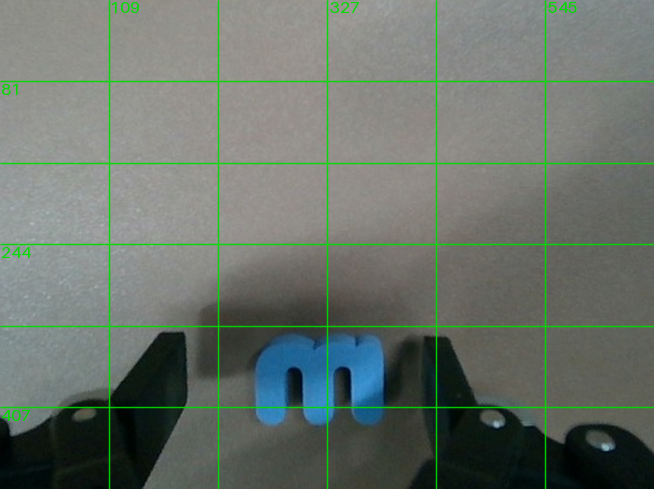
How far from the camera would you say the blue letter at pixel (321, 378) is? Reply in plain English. I'd say 15 cm.
